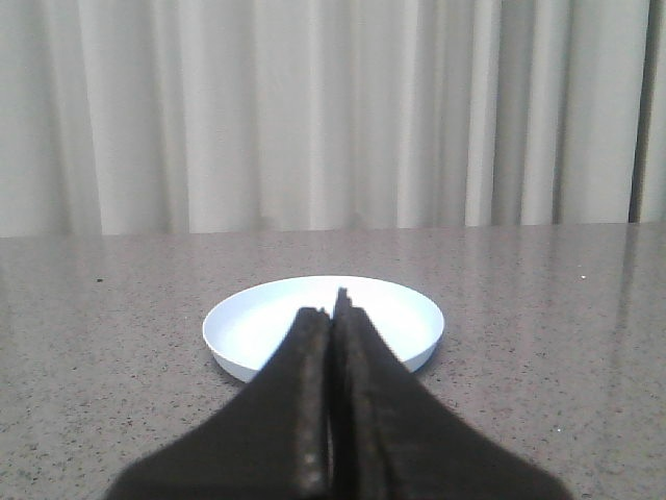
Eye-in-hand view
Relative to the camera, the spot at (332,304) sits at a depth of 46.9 cm.
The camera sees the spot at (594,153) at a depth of 76.7 cm.
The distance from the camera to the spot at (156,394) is 33.3 cm.
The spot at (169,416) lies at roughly 30.9 cm from the camera.
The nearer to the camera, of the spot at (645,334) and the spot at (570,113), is the spot at (645,334).
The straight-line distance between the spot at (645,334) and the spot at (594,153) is 44.2 cm.
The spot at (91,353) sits 39.1 cm from the camera.
